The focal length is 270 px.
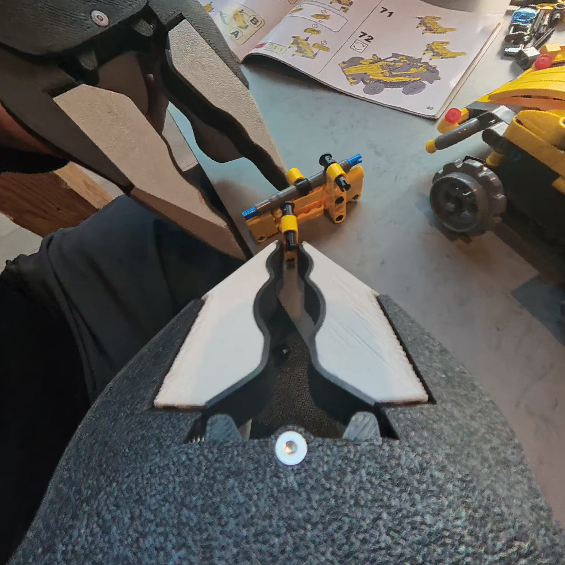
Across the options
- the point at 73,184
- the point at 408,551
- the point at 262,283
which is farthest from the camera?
the point at 73,184

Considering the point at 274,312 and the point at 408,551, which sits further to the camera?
the point at 274,312

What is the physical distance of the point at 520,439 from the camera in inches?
4.43

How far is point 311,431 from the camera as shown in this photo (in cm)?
14.9

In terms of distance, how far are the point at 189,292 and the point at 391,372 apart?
27.5 cm

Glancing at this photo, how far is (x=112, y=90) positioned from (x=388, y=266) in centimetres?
16.9

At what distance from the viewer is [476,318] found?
132 millimetres

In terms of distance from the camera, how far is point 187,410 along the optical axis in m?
0.07

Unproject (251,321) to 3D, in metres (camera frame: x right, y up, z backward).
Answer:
(-0.009, -0.012, -0.087)

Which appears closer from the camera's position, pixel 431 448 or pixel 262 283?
pixel 431 448

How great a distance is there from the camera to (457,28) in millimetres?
210

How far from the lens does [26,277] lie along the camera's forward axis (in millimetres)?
316

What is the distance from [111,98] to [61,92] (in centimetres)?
1.7

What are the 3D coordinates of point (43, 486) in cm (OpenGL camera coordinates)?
(-17.0, -14.5, -20.9)

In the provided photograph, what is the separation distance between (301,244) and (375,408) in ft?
0.29

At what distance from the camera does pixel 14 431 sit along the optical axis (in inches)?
8.15

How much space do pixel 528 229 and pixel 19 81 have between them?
23.9 centimetres

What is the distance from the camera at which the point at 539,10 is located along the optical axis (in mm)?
196

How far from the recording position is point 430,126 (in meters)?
0.18

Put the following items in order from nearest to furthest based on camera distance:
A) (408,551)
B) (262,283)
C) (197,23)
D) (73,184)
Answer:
(408,551) → (262,283) → (197,23) → (73,184)

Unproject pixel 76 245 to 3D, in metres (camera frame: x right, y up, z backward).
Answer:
(-0.238, 0.044, -0.327)

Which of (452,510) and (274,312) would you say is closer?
(452,510)

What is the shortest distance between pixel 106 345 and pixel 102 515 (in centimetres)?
28.1
